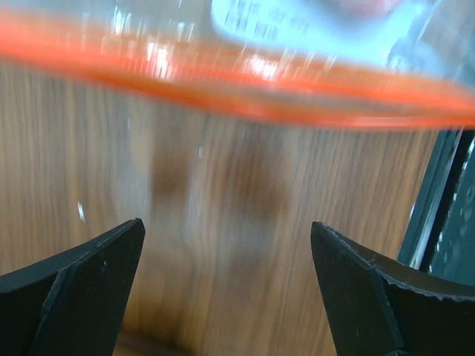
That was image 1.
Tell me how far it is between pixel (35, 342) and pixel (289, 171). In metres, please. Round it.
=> about 0.15 m
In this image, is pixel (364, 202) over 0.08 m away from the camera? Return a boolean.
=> true
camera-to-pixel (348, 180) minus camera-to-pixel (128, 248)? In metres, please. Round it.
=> about 0.07 m
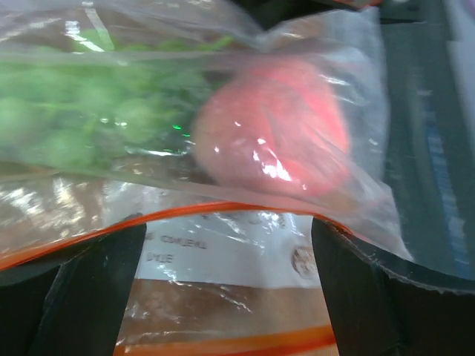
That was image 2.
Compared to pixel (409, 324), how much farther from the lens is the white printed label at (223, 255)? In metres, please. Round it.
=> about 0.10 m
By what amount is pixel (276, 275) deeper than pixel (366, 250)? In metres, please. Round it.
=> about 0.07 m
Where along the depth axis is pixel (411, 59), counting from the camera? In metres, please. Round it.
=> about 0.25 m
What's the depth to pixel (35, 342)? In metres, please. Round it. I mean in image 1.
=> about 0.07 m
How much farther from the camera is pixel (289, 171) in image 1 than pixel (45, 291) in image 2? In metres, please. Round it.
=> 0.12 m
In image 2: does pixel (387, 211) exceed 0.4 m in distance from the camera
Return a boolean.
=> false
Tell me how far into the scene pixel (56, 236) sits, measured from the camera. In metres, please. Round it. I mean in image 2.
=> about 0.14 m
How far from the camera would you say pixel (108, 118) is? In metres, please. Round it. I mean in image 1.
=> about 0.18 m
